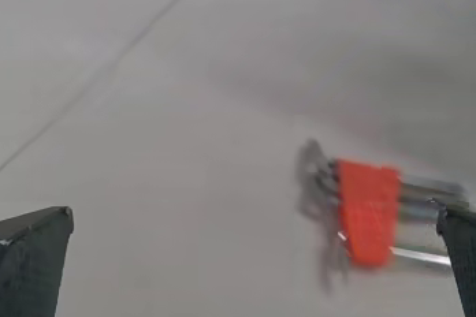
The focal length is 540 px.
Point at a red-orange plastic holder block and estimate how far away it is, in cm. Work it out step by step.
Location: (368, 187)
Endpoints: (341, 213), (397, 213)
Size in pixels = 397 - 341 = 56 px
Actual size ≈ 2.3 cm
Distance = focal length * actual size / size in pixels = 540 * 2.3 / 56 = 22.2 cm
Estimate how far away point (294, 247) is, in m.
0.218
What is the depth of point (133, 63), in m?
0.292
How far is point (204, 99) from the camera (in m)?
0.274
